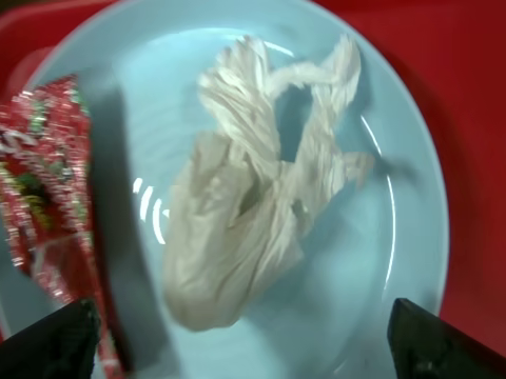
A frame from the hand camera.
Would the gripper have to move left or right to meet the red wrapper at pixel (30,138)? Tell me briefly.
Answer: Hmm, left.
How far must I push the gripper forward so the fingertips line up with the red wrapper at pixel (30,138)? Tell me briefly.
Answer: Around 0.069 m to go.
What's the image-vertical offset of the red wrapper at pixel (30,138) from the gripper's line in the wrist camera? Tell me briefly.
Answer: Roughly 0.030 m up.
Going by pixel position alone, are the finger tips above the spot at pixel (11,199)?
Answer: No.
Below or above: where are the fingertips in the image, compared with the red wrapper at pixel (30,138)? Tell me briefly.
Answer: The fingertips appear below the red wrapper at pixel (30,138) in the image.
